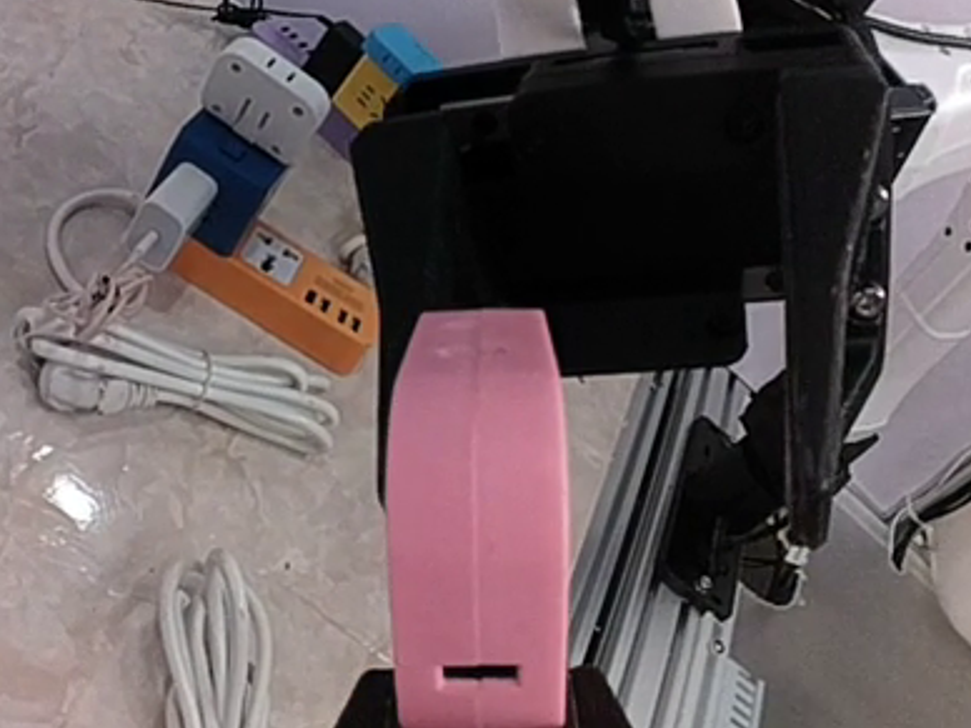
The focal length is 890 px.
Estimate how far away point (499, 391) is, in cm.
8.0
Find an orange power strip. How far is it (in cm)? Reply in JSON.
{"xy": [294, 293], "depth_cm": 50.9}
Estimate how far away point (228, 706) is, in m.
0.32
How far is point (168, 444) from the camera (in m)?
0.42
